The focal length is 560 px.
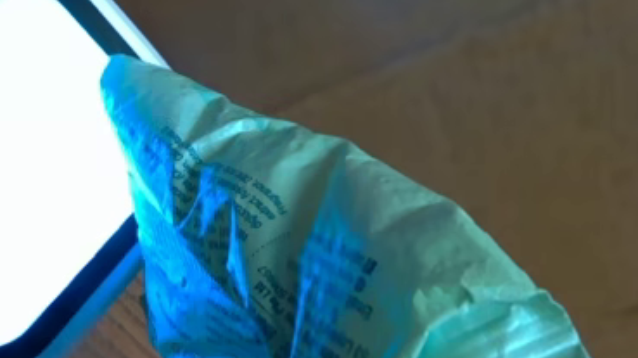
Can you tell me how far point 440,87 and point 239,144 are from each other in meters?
0.13

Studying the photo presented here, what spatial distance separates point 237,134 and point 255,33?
0.13 metres

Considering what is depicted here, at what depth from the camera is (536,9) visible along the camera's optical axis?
0.595 feet

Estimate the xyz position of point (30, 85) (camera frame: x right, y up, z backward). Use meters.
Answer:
(-0.069, 0.023, -0.141)

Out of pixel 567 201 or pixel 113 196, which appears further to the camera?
pixel 567 201

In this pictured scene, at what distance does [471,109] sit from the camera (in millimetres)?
210

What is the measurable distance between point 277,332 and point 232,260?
1.5 cm

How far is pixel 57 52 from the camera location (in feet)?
0.47

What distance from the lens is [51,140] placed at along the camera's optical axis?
0.470 feet

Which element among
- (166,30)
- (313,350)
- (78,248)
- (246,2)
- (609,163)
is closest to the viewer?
(313,350)

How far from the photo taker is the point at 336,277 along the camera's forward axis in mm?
81

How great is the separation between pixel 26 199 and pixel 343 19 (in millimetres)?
124

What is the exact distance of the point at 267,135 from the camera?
0.10m

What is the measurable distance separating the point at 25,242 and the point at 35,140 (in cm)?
2.4

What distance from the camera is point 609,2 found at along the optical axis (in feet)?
0.56

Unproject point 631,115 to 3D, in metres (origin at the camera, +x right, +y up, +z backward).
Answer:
(0.110, 0.022, -0.187)

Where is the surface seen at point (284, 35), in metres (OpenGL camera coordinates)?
(-0.013, 0.057, -0.223)

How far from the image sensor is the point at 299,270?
85 mm

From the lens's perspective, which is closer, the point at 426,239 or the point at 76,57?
the point at 426,239

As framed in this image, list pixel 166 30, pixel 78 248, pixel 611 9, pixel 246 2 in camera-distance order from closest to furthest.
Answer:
1. pixel 78 248
2. pixel 611 9
3. pixel 246 2
4. pixel 166 30

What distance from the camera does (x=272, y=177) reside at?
0.310ft

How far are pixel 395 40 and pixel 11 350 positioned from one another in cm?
15.1

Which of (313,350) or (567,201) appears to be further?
(567,201)
